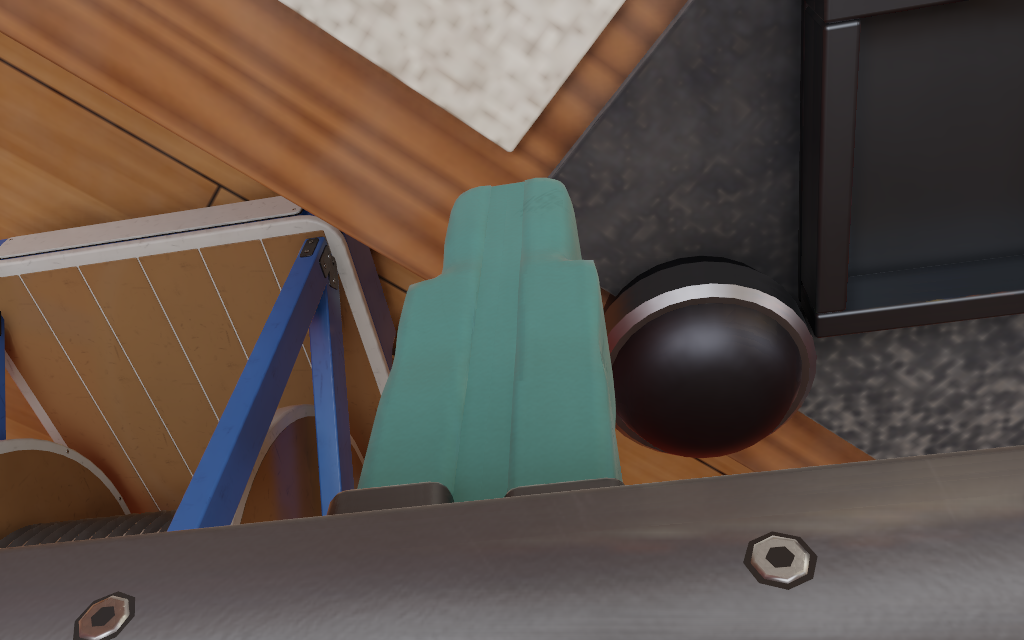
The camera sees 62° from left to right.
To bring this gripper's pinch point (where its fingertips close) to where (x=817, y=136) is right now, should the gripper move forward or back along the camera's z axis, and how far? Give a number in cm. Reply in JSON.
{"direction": "forward", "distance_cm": 17.1}

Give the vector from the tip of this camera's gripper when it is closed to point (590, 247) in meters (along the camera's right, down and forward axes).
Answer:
(0.034, -0.017, 0.233)

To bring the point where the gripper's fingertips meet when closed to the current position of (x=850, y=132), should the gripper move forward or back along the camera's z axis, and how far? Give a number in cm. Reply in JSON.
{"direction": "forward", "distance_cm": 16.4}

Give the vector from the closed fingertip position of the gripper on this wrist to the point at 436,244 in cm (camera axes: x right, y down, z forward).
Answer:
(-3.6, -1.9, 24.4)

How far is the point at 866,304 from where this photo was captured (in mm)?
364

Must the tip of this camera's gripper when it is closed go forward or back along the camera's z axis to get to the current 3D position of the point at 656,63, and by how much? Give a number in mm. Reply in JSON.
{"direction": "forward", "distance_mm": 184}

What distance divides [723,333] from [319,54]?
7.95 inches

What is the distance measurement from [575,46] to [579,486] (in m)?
0.282

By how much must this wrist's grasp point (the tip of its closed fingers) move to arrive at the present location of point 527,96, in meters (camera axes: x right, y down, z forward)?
(0.005, -0.076, 0.196)

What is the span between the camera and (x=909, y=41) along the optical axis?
32.4 centimetres

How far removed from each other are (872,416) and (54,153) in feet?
3.855

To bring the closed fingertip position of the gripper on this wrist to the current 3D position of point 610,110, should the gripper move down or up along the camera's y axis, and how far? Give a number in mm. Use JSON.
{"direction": "up", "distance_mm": 70}

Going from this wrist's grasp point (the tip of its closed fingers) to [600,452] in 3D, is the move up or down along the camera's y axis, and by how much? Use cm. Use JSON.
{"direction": "down", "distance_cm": 3.0}

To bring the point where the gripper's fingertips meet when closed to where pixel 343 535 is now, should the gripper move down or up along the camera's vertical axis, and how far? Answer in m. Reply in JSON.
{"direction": "down", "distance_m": 0.033}

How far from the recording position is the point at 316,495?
1.069 metres

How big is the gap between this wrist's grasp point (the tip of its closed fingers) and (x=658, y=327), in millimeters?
219

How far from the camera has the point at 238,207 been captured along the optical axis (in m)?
1.154

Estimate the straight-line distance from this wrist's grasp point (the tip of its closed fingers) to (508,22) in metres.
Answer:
0.205

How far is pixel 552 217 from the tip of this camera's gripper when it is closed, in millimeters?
20

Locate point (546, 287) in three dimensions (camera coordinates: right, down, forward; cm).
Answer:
(0.5, -0.4, 11.5)
